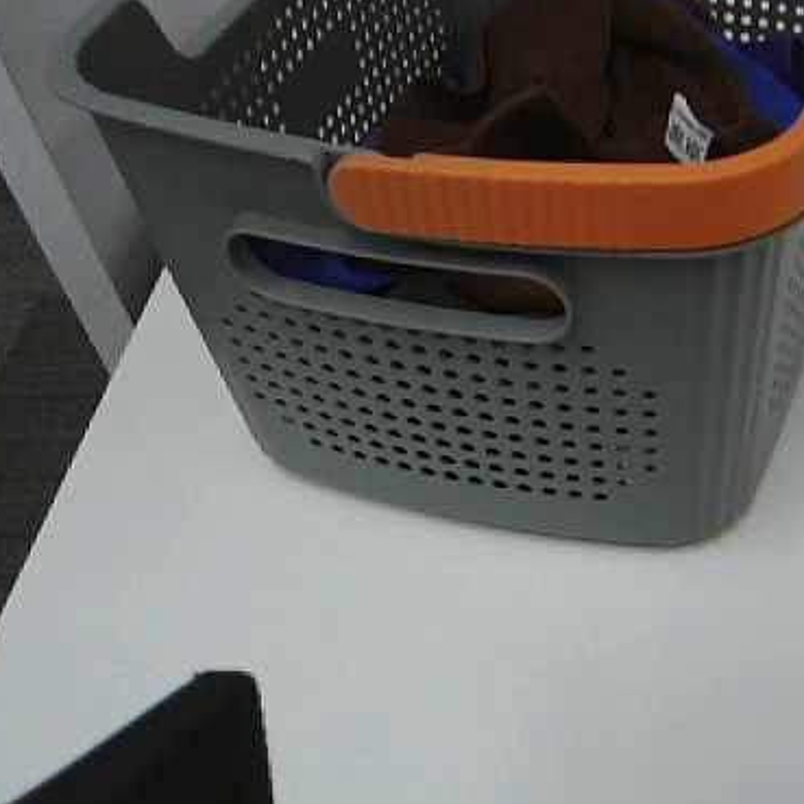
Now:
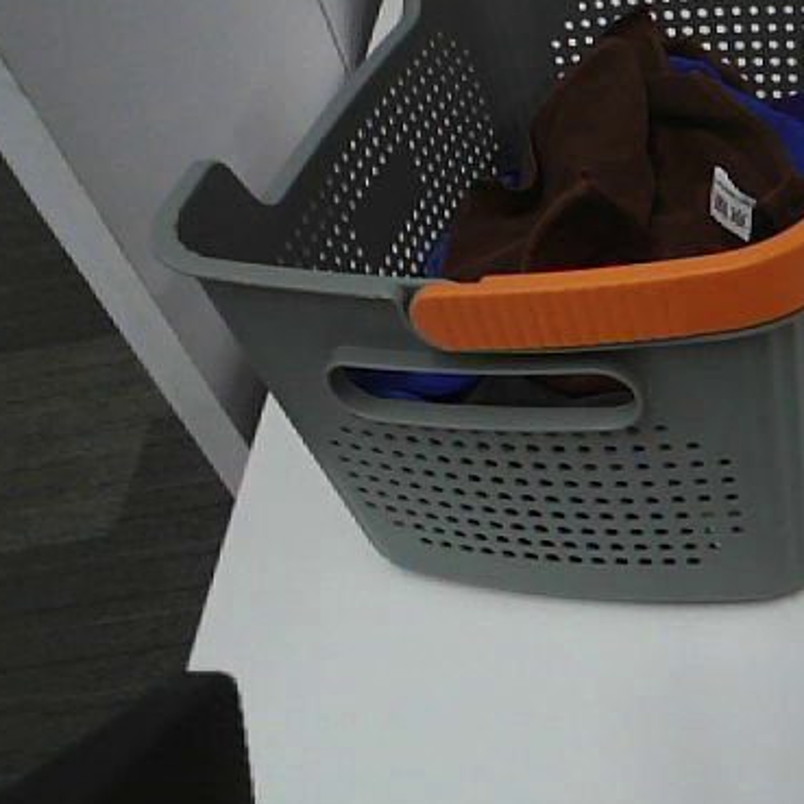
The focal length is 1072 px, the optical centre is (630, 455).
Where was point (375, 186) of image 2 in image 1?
[308, 61]
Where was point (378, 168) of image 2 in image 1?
[313, 43]
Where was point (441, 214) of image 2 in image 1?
[376, 106]
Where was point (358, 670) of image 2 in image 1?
[227, 572]
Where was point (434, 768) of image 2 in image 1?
[298, 683]
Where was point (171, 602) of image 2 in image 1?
[36, 492]
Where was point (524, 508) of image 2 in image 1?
[427, 419]
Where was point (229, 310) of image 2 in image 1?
[127, 158]
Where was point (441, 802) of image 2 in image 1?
[300, 719]
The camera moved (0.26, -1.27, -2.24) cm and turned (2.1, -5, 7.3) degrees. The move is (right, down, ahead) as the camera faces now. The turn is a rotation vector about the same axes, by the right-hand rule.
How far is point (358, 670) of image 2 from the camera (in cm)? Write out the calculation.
Match in image 1: (227, 572)
Lens distortion: small
With the camera's turn undone = (227, 572) rotated by (-2.1, 5, -7.3) degrees = (349, 651)
Shift in y = 651 - 670 = -19 px
Pixels from centre = 651 - 455 = 196 px
Depth = (focal length · move down - pixels from centre · move ahead) / shift = (1072 · (-1.27) - 196 · (-2.24)) / (-19) = (-1361.44 - (-439.04)) / (-19) = -922.4 / (-19) = 48.5 cm
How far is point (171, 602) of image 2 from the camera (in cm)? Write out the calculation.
Match in image 1: (36, 492)
Lens distortion: small
With the camera's turn undone = (36, 492) rotated by (-2.1, 5, -7.3) degrees = (162, 595)
Shift in x = 162 - 171 = -9 px, too small to triangulate
Depth ≈ 153.2 cm
